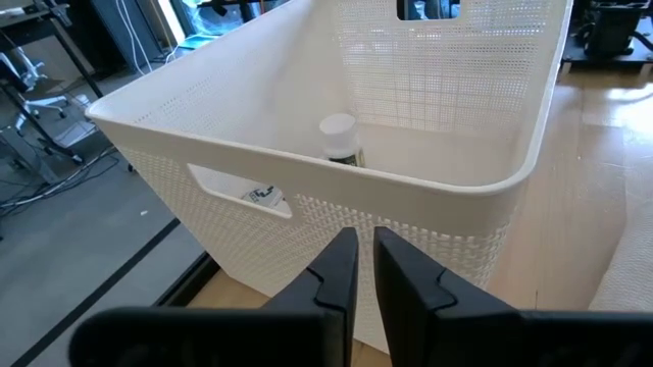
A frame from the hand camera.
Going by depth from the camera, is the surface at (370, 118) the nearer one relative to the small white-capped bottle seen at (339, 138)?

no

How far away from the viewer does the surface at (416, 167) sit (cm)? Leave out the unit.

44.1

How far does the surface at (328, 73) sit from the small white-capped bottle seen at (339, 138) (cm)? Leave out the unit.

15.3

Which of the surface at (328, 73) and the surface at (273, 53) is at the front, depth-wise?

surface at (273, 53)

Let me know the depth of the surface at (18, 31). Measure in cm. Leave out the unit.

208.0

